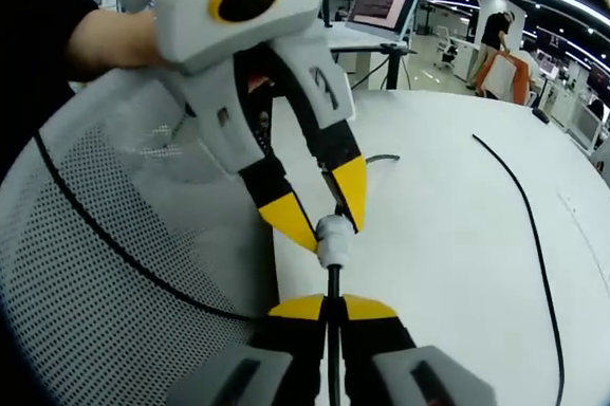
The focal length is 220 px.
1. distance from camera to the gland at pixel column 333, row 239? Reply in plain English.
The distance from the camera to the gland at pixel column 333, row 239 is 127 millimeters.
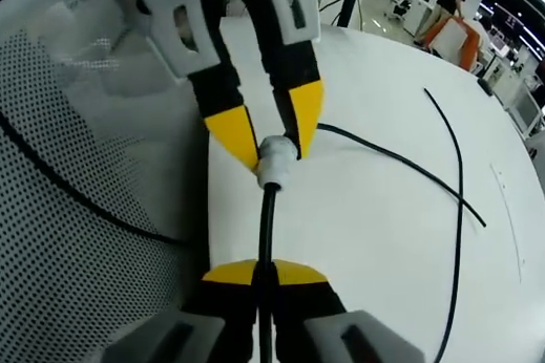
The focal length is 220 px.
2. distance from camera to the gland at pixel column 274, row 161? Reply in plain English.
The distance from the camera to the gland at pixel column 274, row 161 is 117 millimeters.
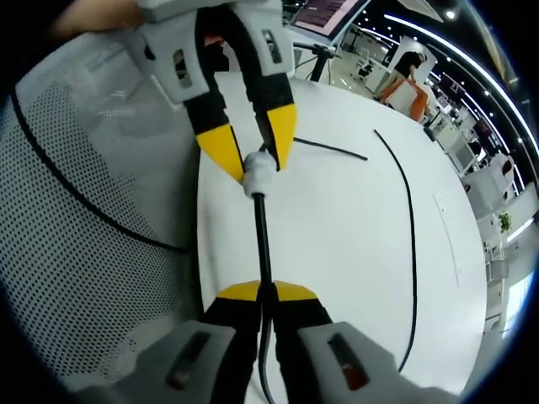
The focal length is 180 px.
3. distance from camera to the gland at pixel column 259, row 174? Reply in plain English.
The distance from the camera to the gland at pixel column 259, row 174 is 110 millimeters.
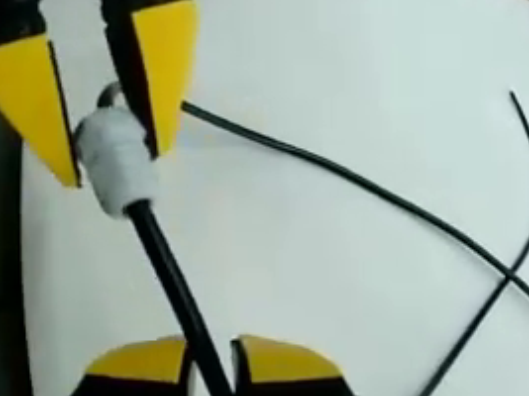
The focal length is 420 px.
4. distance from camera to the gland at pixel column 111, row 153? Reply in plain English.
The distance from the camera to the gland at pixel column 111, row 153 is 119 millimeters.
